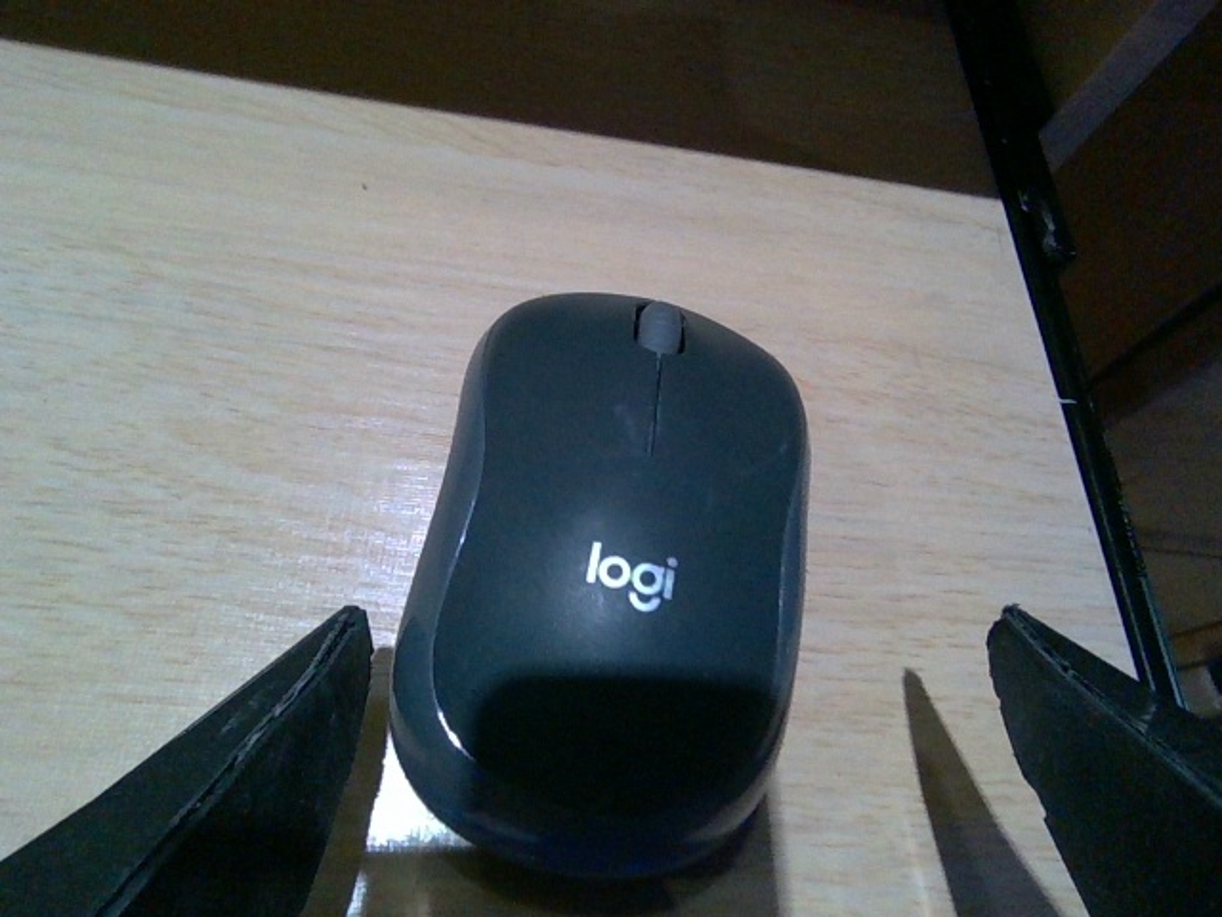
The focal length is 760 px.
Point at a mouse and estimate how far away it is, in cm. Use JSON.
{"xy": [596, 663], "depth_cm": 9.1}
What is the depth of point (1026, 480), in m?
0.155
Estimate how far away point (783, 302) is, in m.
0.166
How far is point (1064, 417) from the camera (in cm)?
16.5
